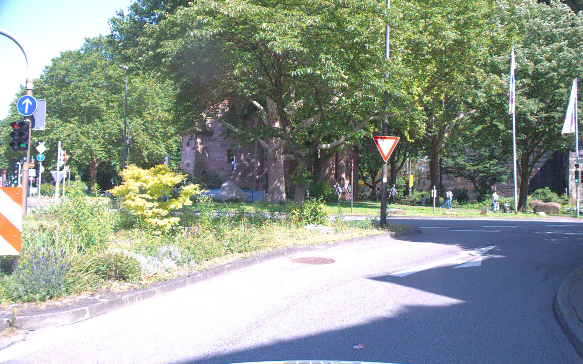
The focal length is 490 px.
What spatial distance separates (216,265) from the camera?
26.1ft

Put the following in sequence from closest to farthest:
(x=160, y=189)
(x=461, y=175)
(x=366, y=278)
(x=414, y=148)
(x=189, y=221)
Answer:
(x=366, y=278), (x=160, y=189), (x=189, y=221), (x=414, y=148), (x=461, y=175)

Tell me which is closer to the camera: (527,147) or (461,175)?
(527,147)

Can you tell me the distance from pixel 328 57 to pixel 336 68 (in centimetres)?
59

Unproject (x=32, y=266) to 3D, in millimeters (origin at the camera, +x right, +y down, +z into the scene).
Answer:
(-3083, 975, 5736)

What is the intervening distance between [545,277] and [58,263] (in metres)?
7.22

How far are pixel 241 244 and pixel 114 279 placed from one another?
3098 millimetres

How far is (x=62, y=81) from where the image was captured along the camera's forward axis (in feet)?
225

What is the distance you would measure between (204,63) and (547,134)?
3666 cm

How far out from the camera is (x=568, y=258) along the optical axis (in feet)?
32.4

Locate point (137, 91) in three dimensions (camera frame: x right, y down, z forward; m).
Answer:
(-23.07, -12.11, 71.17)

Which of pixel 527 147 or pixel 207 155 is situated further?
pixel 207 155

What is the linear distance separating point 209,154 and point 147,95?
24.6 meters

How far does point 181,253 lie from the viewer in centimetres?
802

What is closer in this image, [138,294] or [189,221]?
[138,294]

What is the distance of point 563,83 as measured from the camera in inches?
1568

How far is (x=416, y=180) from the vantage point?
80.0 metres

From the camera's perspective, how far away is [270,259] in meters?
9.14

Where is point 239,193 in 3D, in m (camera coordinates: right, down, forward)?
(-3.84, 0.97, 33.15)

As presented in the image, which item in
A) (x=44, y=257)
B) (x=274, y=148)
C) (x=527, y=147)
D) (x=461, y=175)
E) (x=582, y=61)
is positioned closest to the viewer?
(x=44, y=257)

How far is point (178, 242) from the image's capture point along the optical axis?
9.71 meters

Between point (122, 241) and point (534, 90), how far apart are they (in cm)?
4406

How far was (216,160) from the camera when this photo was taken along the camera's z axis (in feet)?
167
